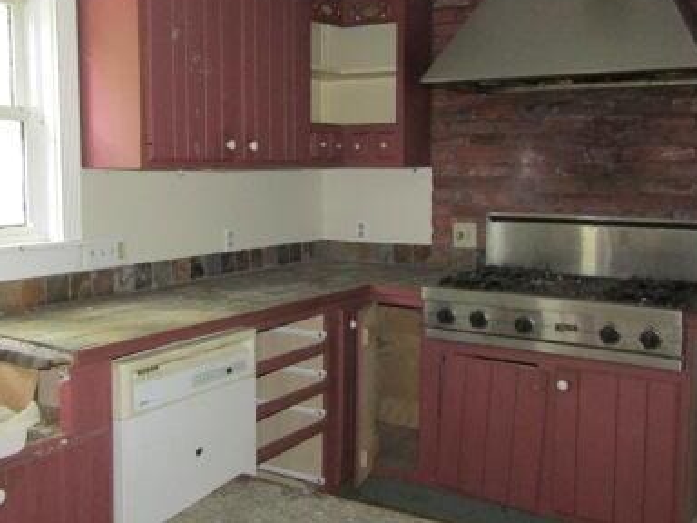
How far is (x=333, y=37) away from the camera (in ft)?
12.9

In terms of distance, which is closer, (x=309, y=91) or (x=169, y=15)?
(x=169, y=15)

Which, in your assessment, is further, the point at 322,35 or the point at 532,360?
the point at 322,35

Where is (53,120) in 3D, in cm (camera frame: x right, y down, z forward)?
(-107, -51, 288)

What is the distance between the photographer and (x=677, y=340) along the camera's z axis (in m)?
3.01

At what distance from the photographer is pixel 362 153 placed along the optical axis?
156 inches

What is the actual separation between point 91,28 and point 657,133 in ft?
7.73

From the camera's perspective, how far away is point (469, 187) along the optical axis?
13.2 ft

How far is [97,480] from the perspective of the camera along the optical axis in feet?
7.58

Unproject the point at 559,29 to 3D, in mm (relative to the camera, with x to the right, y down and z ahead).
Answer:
(812, -895, 3213)

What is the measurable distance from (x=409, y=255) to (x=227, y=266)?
97 centimetres

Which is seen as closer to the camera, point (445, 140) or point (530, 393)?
point (530, 393)

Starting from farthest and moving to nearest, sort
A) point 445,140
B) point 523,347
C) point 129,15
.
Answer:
point 445,140, point 523,347, point 129,15

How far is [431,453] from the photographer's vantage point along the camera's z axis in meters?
3.55

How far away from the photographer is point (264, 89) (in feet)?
11.2

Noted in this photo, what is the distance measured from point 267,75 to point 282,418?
1.45 m

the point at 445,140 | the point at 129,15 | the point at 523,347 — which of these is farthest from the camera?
the point at 445,140

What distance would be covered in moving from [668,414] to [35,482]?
2.18 meters

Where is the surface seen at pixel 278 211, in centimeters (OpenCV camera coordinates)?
(-35, -25, 411)

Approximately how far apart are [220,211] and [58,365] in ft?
5.20

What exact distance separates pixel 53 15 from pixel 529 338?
2152mm

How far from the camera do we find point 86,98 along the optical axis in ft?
9.65

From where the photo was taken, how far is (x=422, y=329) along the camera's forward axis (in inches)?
139
